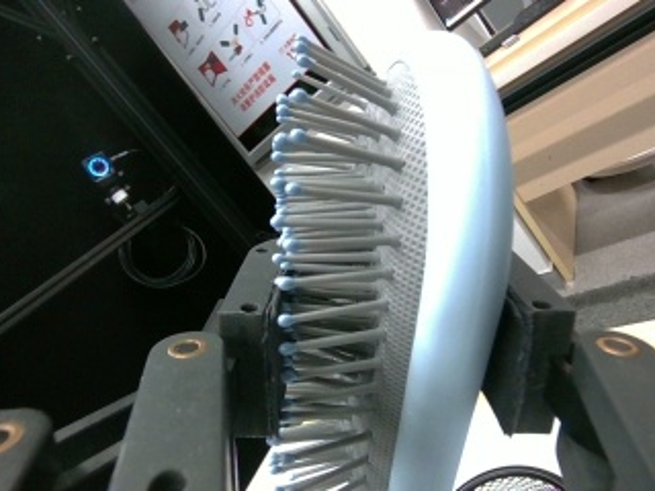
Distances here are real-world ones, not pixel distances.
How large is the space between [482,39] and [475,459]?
1808 mm

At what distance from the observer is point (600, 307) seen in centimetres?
127.9

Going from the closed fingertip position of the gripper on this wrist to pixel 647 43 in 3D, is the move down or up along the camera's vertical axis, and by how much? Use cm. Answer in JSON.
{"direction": "up", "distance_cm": 47.9}

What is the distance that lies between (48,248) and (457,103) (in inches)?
56.39

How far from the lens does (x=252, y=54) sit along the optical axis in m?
1.452

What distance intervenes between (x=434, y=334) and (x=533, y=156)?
4.509 feet

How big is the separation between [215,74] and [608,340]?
166.4 cm

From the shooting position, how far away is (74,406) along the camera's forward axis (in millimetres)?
1218

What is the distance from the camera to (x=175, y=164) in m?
1.478

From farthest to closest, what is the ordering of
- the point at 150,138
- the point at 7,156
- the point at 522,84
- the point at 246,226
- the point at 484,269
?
1. the point at 246,226
2. the point at 150,138
3. the point at 7,156
4. the point at 522,84
5. the point at 484,269

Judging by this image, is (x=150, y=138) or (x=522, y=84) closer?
(x=522, y=84)

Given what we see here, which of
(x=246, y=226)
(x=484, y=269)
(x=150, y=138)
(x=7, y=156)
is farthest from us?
(x=246, y=226)

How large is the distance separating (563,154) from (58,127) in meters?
1.492

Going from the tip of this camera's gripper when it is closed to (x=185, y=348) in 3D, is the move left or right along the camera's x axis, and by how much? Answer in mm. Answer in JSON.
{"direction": "left", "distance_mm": 36}

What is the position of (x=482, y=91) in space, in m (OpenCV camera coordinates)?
(0.026, -0.026, 0.075)

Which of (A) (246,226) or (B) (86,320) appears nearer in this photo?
(B) (86,320)

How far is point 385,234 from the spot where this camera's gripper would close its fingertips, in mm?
29

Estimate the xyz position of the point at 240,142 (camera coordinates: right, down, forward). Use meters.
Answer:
(-0.329, -0.393, 1.698)

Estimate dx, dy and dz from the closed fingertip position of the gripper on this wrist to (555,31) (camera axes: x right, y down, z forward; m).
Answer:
(0.531, -0.515, 0.923)

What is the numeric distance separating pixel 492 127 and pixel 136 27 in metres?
1.670

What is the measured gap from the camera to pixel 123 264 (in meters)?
1.409

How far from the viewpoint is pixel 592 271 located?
1420 mm

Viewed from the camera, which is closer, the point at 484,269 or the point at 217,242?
the point at 484,269

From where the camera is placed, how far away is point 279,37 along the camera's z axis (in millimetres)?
1383

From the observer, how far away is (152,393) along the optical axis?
65mm

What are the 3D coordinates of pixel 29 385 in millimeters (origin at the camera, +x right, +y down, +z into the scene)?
(-769, 363, 1160)

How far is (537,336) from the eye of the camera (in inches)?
3.10
